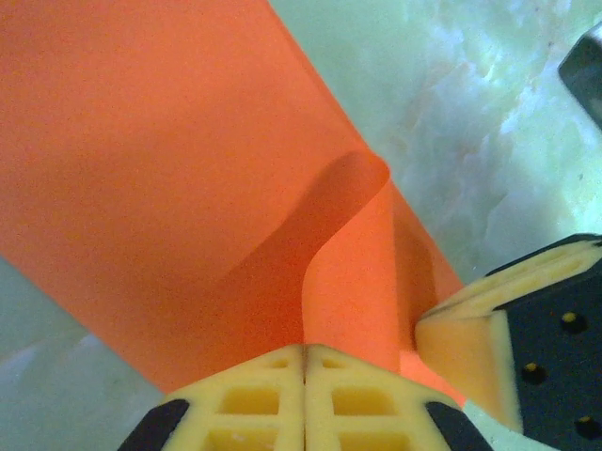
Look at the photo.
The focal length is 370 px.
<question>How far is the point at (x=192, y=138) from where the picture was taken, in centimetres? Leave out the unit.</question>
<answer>10.1</answer>
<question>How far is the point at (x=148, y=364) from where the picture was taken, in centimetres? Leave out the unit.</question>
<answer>9.4</answer>
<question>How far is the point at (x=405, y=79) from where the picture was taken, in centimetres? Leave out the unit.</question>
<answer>14.0</answer>
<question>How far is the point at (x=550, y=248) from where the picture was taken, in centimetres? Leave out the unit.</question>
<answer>13.4</answer>
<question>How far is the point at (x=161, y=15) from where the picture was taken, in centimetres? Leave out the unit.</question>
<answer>9.8</answer>
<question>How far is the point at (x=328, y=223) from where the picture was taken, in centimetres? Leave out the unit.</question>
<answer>12.1</answer>
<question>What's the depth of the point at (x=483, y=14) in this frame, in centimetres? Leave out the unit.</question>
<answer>16.5</answer>
